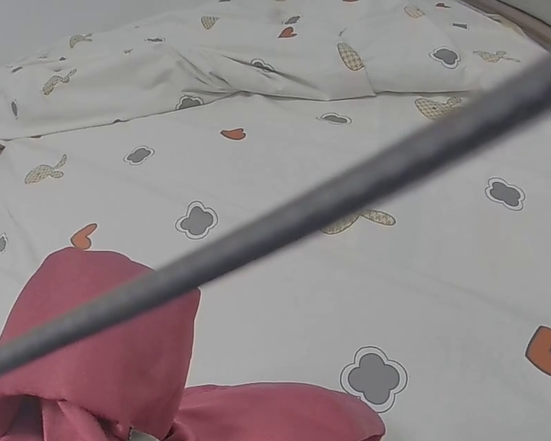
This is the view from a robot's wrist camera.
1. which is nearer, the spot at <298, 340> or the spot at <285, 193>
The spot at <298, 340>
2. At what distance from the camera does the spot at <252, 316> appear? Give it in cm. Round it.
30 cm
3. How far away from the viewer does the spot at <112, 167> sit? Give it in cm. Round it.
49 cm
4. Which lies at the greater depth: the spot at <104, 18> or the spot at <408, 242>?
The spot at <104, 18>
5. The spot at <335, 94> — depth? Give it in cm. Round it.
55 cm
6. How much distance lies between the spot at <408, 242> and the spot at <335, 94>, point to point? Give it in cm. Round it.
28 cm
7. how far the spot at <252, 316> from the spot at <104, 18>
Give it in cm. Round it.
104 cm
